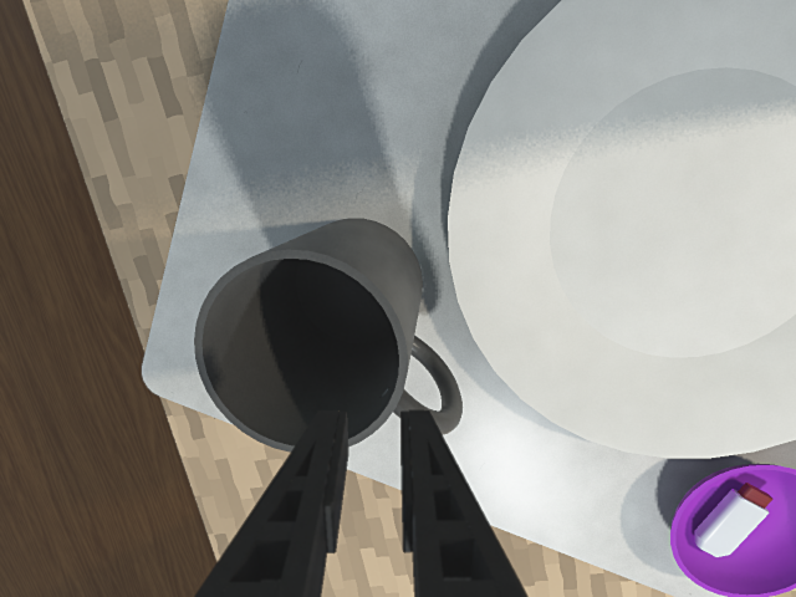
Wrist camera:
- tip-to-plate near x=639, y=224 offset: 13.5 cm right, then 1.3 cm up, then 15.5 cm forward
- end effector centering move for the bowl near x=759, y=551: 22.9 cm right, then 18.3 cm down
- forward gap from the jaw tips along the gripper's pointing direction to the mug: 15.9 cm
